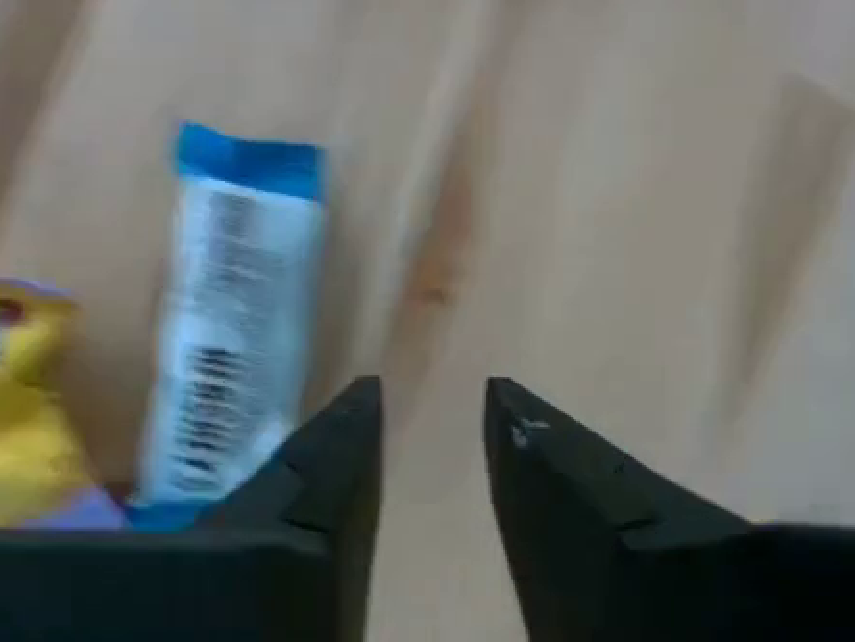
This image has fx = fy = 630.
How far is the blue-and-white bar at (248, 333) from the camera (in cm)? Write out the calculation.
Physical span ≈ 3.2 cm
Edge pixels: (160, 323), (309, 340)
Span in the image = sqrt((309 - 160)^2 + (340 - 323)^2) = 150 px
Depth = focal length * physical span / span in the image = 630 * 3.2 / 150 = 13.4 cm
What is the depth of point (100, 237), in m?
0.14
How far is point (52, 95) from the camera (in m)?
0.14
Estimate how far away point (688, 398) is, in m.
0.18
